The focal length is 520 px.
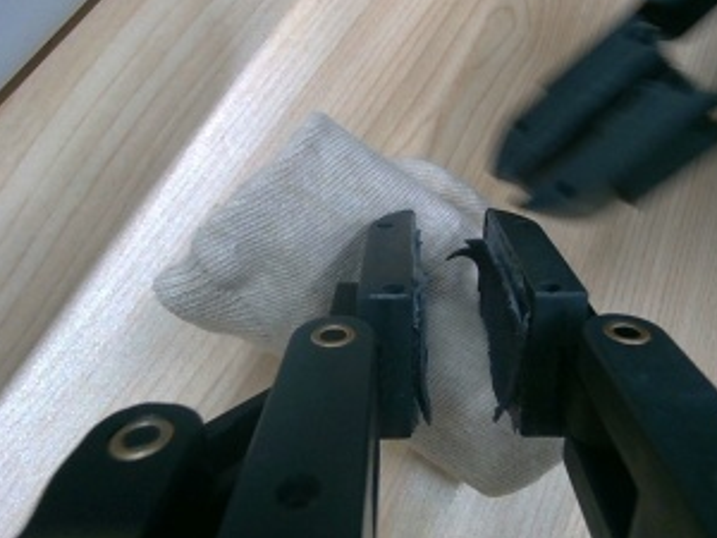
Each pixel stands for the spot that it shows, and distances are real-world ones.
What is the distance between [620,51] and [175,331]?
116 millimetres

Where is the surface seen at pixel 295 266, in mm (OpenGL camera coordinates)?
(-11, 0, -92)

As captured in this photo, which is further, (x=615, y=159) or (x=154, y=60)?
(x=154, y=60)

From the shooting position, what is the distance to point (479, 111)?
0.529 ft

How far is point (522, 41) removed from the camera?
17.2 cm

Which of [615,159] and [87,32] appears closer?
[615,159]

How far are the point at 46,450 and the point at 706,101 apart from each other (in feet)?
0.495

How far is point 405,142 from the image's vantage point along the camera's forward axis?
0.508 feet

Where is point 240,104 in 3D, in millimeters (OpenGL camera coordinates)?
(-33, 47, -152)

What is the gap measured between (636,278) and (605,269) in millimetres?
11

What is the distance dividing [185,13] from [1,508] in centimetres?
13.5

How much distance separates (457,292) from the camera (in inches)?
4.01

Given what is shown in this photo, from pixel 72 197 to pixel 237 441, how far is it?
0.097 m

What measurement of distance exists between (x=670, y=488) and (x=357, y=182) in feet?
0.220

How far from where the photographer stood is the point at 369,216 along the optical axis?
0.314 feet

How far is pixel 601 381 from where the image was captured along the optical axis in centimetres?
6.1

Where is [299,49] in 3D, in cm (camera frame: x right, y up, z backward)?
(-1.8, 6.7, -16.0)

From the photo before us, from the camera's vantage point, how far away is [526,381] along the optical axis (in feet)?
0.247

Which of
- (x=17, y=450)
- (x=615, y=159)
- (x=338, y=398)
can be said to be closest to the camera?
(x=338, y=398)

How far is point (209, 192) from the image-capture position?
0.143 meters

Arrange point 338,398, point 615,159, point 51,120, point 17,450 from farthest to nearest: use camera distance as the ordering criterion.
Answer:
point 51,120, point 17,450, point 615,159, point 338,398

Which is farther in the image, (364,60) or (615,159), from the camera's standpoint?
(364,60)

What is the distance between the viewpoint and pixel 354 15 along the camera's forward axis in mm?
166
